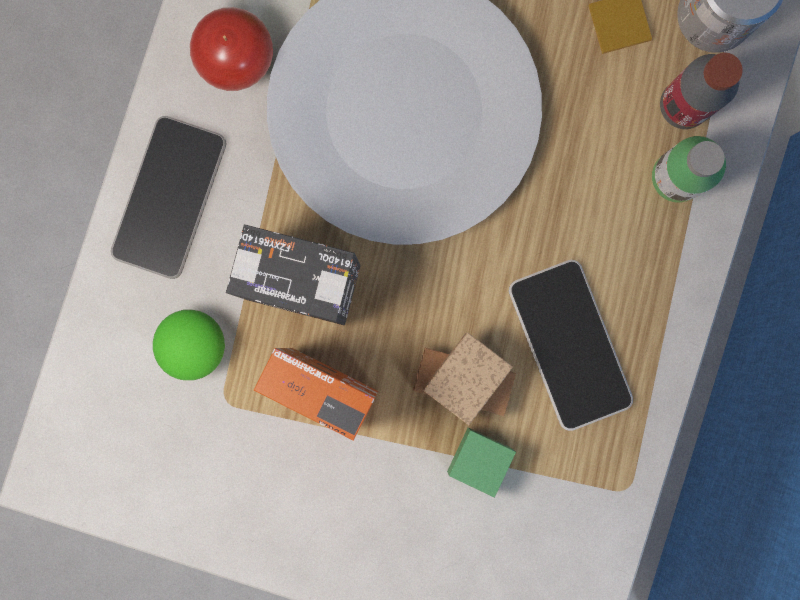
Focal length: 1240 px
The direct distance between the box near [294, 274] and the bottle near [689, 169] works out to 363 millimetres.
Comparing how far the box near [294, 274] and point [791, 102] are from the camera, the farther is point [791, 102].
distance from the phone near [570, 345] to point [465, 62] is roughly 291 millimetres
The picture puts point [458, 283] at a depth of 1190 millimetres.
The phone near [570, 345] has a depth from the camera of 1180 millimetres.
